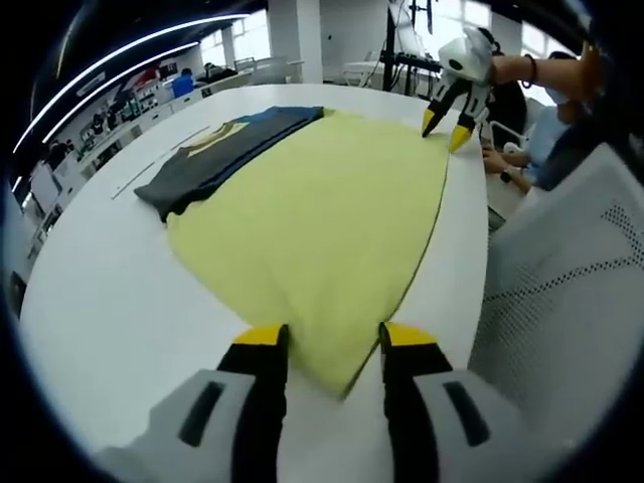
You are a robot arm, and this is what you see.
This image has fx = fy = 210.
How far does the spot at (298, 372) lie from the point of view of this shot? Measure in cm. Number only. 10.7
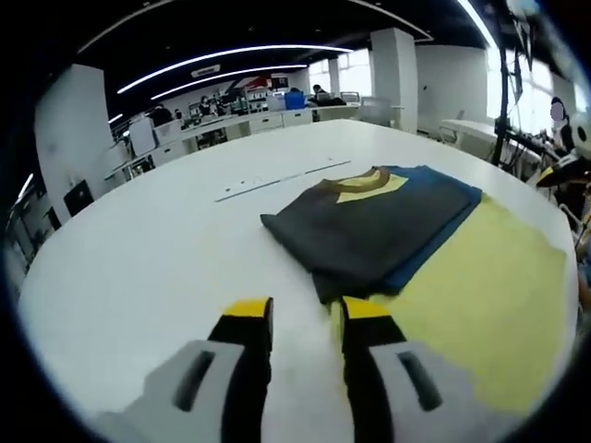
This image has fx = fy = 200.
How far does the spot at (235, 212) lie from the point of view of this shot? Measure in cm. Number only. 28.9
